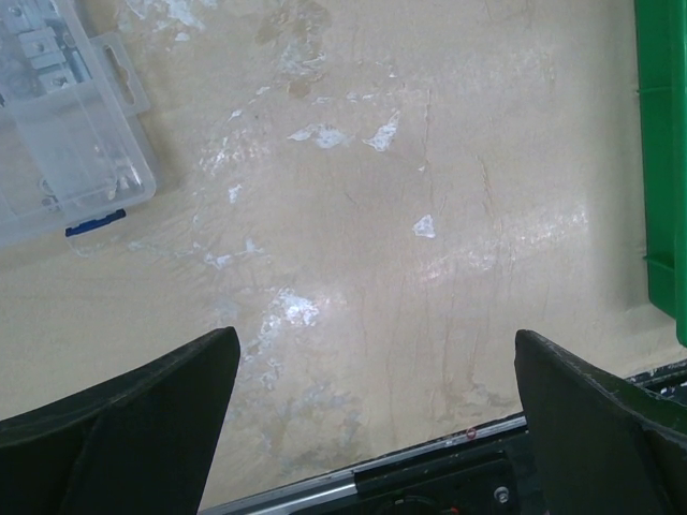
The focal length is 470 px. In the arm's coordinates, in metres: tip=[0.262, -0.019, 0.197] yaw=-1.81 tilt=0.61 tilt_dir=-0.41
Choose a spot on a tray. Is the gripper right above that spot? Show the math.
Tray: pixel (658, 161)
Where the gripper would land: (355, 230)
Gap right in the image ~ 0.211 m
Gap up in the image ~ 0.050 m
Image right, in the arm's axes = (cos(yaw), sin(yaw)) = (cos(-1.81), sin(-1.81)) = (-0.237, -0.972)
Image up, in the arm's axes = (-sin(yaw), cos(yaw)) = (0.972, -0.237)
Move = gap right * image right + gap up * image up = 0.211 * (-0.237, -0.972) + 0.050 * (0.972, -0.237) = (-0.001, -0.217) m
Target = tip + move = (0.262, -0.019) + (-0.001, -0.217) = (0.261, -0.236) m
Length of the move = sqrt((-0.001)**2 + (-0.217)**2) = 0.217 m
Lined up (within 0.02 m)? 0.217 >= 0.02, so no
